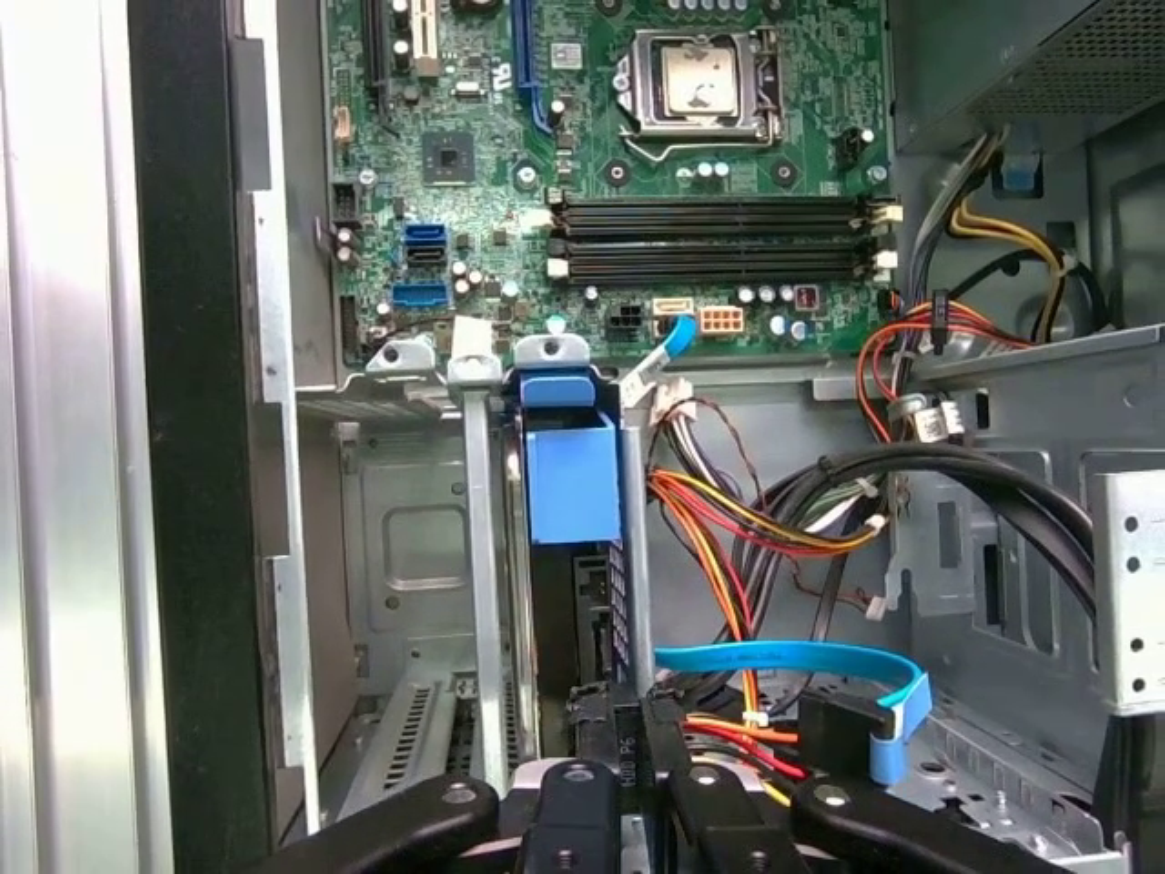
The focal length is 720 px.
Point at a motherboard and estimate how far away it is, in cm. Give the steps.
Position in the image: (601, 172)
Opposite edges: (332, 183), (887, 171)
Size in pixels = √((887 - 332)² + (183 - 171)²) = 555 px
Real size ≈ 24.6 cm
Distance = focal length × real size / size in pixels = 720 × 24.6 / 555 = 31.9 cm
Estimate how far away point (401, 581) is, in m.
0.318
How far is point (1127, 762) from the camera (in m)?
0.197
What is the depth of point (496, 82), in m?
0.309
